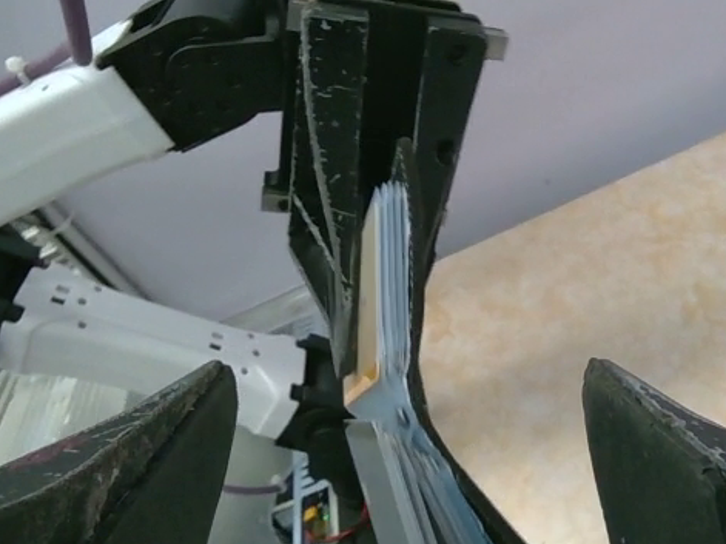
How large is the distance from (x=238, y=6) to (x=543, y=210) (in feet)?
1.84

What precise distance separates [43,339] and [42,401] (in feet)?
1.91

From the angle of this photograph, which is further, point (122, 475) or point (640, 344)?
point (640, 344)

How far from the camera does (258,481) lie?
65.6 centimetres

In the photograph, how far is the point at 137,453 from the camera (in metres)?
0.10

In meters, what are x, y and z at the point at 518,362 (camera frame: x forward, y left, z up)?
(0.608, -0.145, -0.084)

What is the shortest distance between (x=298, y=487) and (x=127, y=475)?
0.56 meters

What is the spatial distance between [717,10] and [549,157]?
22.8 centimetres

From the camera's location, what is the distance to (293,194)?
0.876 feet

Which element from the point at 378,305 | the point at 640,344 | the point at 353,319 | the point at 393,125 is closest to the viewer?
the point at 378,305

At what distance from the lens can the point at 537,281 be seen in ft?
2.20

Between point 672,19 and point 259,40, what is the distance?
536 millimetres

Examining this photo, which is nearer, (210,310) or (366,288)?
(366,288)

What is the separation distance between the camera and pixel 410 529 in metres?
0.17

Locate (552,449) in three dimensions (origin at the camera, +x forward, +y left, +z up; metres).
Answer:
(0.530, -0.155, -0.145)

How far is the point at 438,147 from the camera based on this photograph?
0.781ft

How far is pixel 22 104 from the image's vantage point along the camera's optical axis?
340 mm

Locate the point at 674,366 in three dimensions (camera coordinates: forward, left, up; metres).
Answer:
(0.526, -0.257, -0.078)

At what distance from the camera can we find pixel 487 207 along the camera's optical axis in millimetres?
795

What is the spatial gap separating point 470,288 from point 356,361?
1.698 ft

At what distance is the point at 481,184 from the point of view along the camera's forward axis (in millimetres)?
775

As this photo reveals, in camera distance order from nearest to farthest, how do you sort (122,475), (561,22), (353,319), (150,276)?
(122,475), (353,319), (561,22), (150,276)

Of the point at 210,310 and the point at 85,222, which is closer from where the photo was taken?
the point at 85,222
